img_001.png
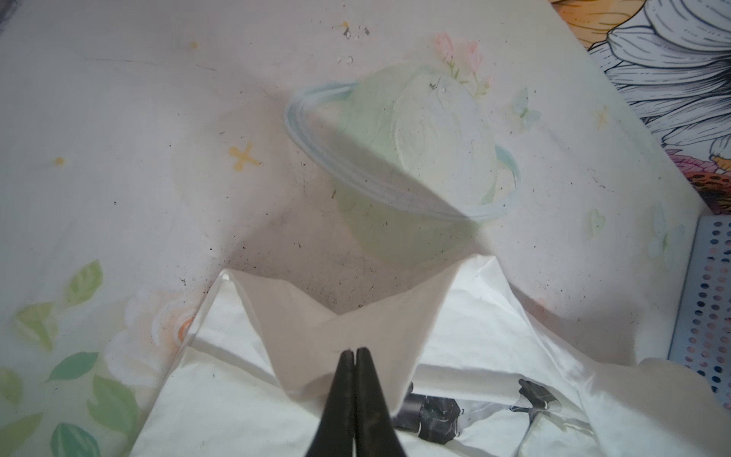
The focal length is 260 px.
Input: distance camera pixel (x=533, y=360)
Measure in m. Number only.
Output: 0.317
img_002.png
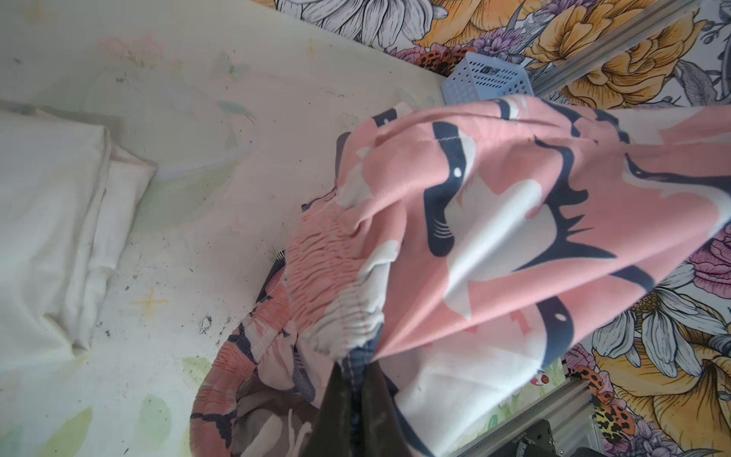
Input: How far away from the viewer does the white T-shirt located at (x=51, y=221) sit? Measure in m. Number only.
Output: 0.231
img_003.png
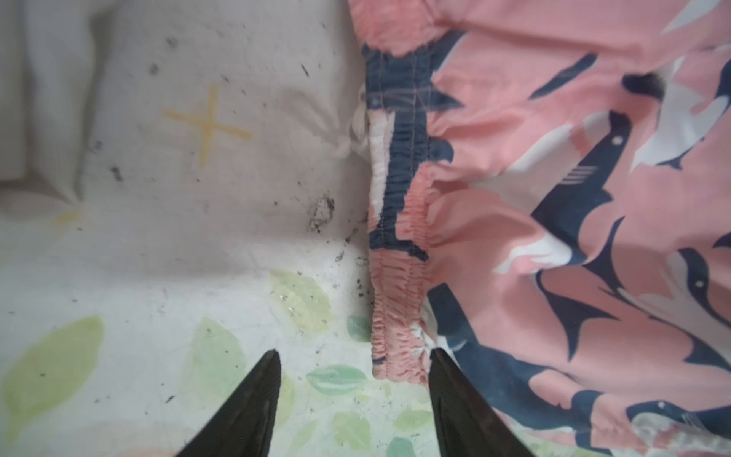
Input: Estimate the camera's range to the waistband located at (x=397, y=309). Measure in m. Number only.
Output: 0.124
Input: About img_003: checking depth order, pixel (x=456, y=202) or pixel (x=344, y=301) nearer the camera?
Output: pixel (x=456, y=202)
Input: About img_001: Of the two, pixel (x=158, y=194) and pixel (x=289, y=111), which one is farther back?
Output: pixel (x=289, y=111)
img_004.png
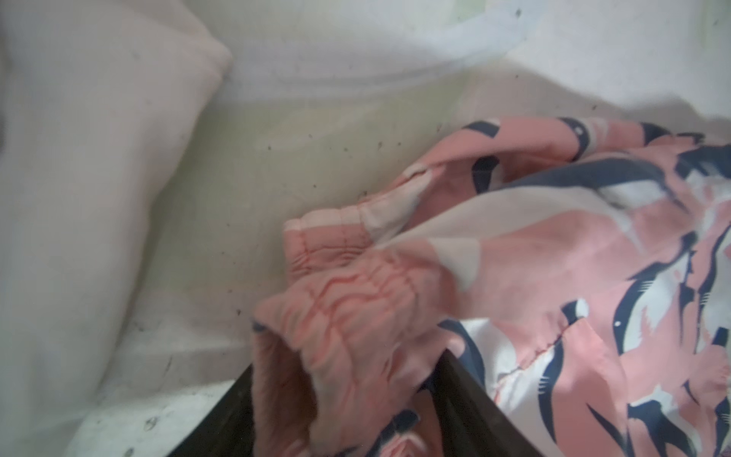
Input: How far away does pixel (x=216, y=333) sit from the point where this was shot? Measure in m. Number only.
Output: 0.090
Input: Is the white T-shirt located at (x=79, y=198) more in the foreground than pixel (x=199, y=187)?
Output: Yes.
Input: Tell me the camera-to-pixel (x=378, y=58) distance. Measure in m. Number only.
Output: 0.090
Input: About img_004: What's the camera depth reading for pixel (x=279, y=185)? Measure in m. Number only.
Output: 0.086
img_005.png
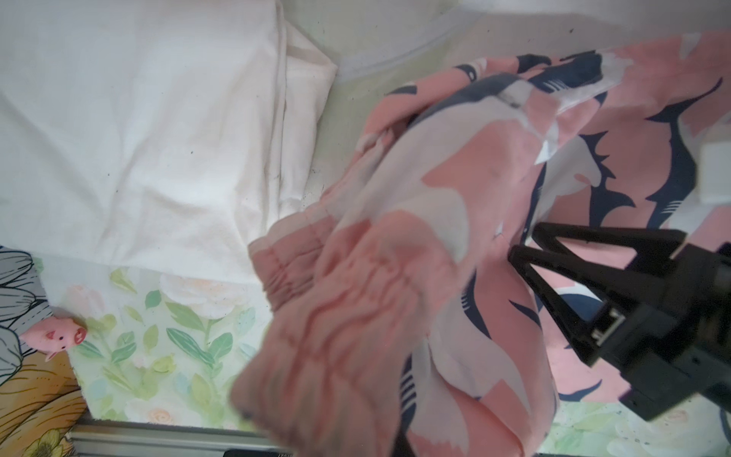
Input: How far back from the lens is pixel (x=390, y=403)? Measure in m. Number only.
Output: 0.065
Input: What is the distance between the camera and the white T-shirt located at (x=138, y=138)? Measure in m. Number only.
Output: 0.225
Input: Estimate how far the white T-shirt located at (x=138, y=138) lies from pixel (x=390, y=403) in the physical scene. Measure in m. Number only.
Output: 0.279
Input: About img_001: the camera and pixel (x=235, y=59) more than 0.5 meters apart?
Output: No.
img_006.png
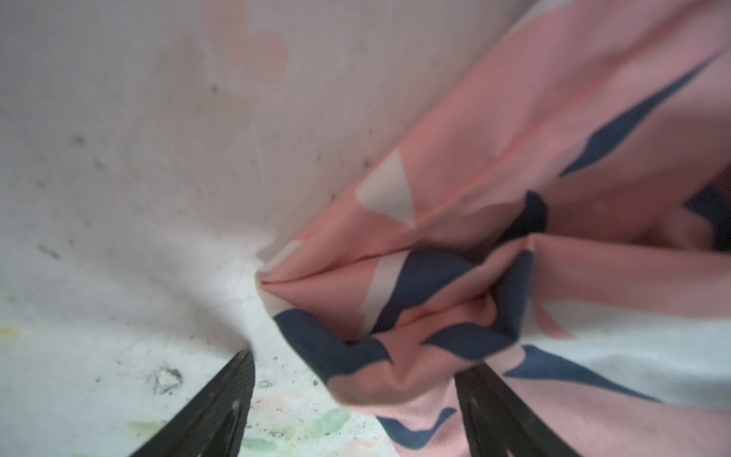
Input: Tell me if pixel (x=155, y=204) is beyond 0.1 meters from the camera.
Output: No.
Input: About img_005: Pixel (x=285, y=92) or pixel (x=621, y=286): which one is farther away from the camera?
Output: pixel (x=285, y=92)
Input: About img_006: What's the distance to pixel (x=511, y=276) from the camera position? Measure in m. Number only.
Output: 0.065
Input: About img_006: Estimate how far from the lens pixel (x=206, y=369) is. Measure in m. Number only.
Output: 0.099
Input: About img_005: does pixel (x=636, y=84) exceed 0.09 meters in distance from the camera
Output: Yes.
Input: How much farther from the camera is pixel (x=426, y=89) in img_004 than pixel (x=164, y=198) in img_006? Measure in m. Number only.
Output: 0.036
